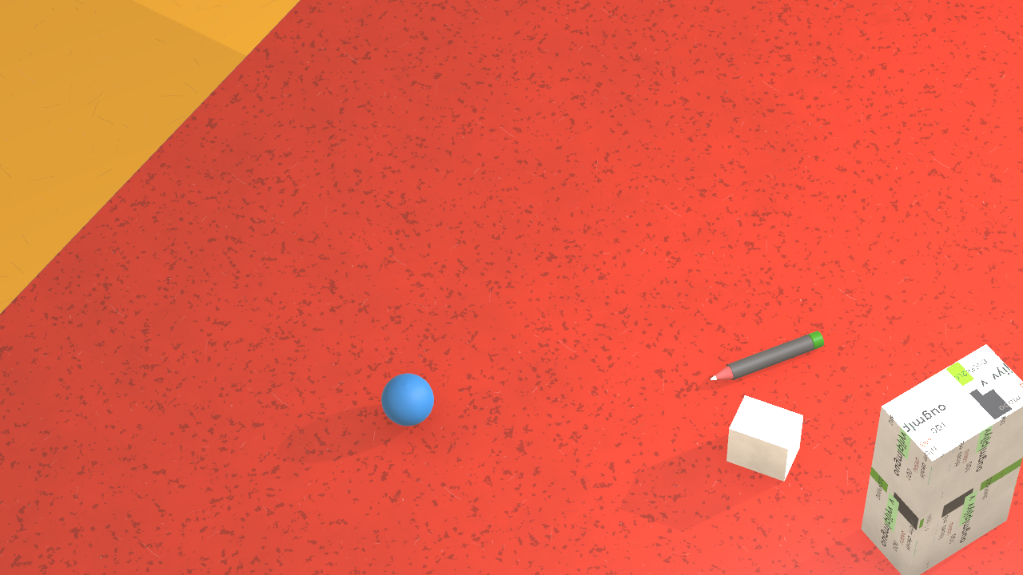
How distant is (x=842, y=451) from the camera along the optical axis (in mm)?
2000

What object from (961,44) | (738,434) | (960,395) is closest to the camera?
(960,395)

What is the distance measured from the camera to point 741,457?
1984mm

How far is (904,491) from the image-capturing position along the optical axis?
1853mm

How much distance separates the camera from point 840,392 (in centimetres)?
203.5

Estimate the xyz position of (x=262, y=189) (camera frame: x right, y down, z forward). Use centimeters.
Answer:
(-22.0, -8.6, 218.2)

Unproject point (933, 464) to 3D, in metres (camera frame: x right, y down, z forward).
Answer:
(0.305, 0.128, 1.793)

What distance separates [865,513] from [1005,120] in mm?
459

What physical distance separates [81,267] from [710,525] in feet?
1.947

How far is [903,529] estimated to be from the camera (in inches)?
74.22

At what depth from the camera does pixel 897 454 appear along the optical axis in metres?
1.833

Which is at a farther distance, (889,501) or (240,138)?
(240,138)

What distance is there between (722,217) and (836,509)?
0.309m

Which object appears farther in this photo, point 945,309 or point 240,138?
point 240,138

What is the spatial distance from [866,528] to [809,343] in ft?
0.593

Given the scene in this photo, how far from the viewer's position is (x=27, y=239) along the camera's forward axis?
3032mm

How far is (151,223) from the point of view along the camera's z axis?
2.162m
